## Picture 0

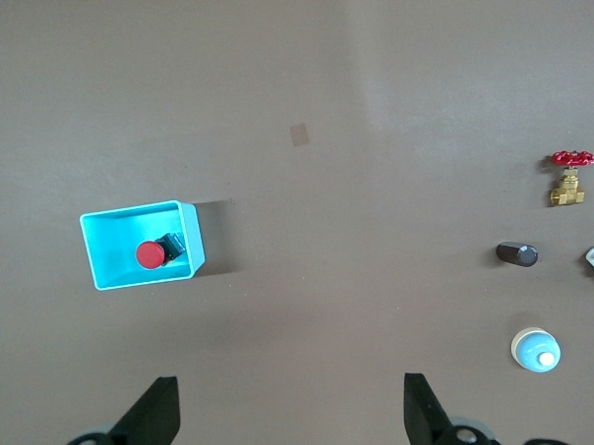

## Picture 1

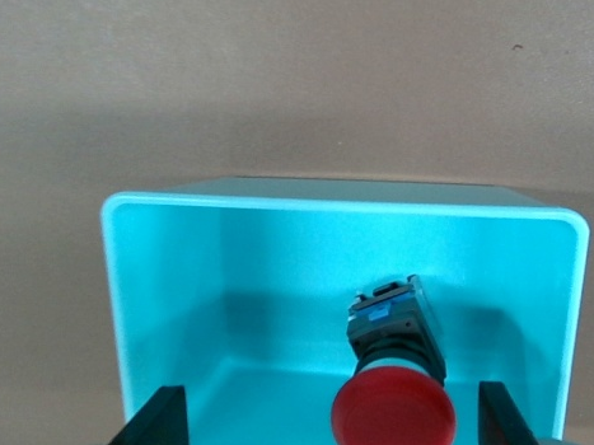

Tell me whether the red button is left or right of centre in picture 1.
right
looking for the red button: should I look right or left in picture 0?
left
